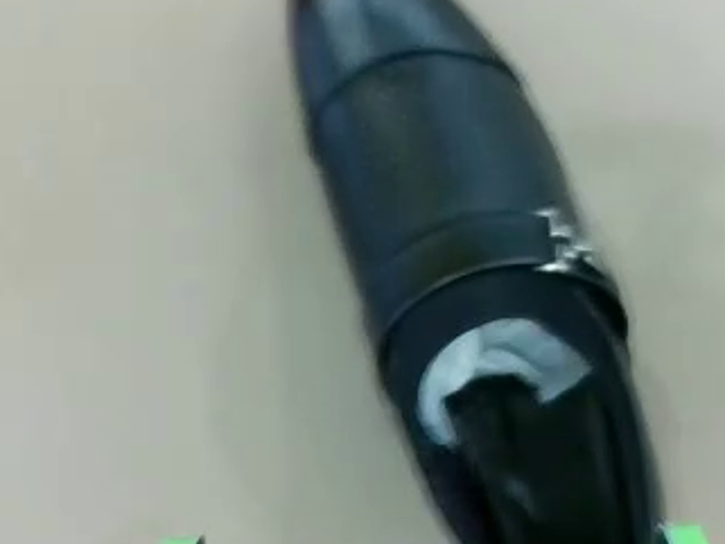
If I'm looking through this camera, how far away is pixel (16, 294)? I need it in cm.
Approximately 35.8 centimeters.

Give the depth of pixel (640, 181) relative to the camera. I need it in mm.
It's roughly 313 millimeters from the lens.

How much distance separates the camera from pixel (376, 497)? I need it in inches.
13.0 inches, roughly.

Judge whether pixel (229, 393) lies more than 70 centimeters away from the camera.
nope

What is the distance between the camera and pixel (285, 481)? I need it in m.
Approximately 0.336 meters.

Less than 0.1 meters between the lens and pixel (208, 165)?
nope

